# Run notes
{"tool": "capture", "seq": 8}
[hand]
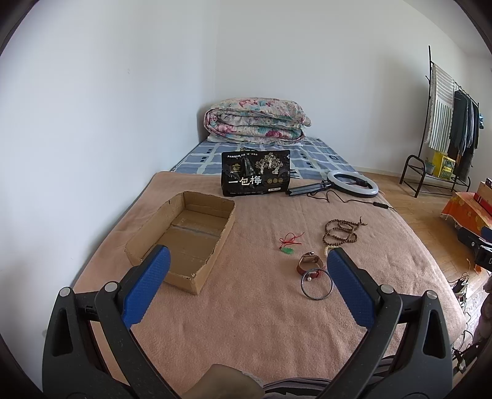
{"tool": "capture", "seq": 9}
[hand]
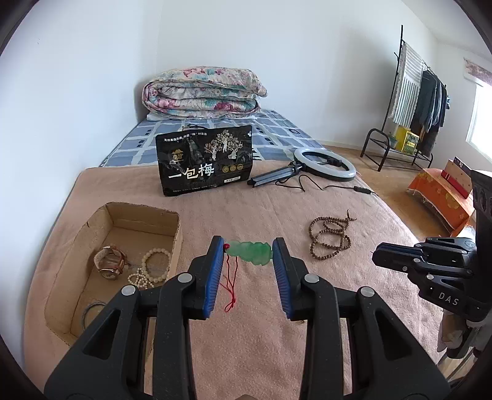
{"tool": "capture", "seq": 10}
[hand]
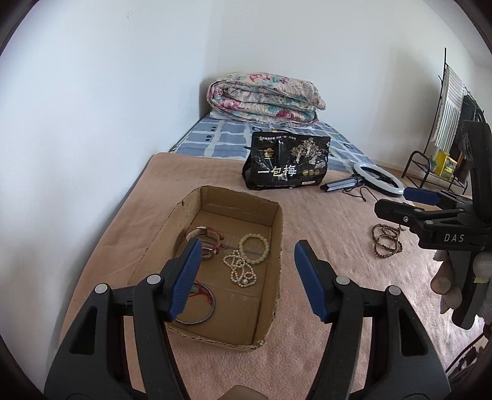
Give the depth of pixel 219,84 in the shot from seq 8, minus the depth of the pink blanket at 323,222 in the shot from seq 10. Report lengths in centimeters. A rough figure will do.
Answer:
109 cm
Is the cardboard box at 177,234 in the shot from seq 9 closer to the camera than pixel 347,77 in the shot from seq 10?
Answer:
yes
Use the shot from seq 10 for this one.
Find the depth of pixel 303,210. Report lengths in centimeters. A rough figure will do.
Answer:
roughly 44 cm
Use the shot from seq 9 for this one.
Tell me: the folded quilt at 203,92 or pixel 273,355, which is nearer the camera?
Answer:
pixel 273,355
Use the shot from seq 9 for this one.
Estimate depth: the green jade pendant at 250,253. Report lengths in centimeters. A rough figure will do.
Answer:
roughly 12 cm
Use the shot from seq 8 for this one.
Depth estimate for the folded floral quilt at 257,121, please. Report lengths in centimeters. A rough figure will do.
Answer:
roughly 124 cm
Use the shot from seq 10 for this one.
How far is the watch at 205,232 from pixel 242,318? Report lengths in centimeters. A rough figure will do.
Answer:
roughly 16 cm
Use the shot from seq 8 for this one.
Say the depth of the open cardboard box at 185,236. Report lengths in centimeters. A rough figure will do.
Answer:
roughly 44 cm
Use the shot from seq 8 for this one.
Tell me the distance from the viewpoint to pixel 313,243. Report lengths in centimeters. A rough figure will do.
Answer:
roughly 45 cm
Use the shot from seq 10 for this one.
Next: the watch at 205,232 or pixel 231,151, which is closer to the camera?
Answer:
the watch at 205,232
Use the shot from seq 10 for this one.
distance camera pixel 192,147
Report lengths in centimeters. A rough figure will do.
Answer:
roughly 70 cm
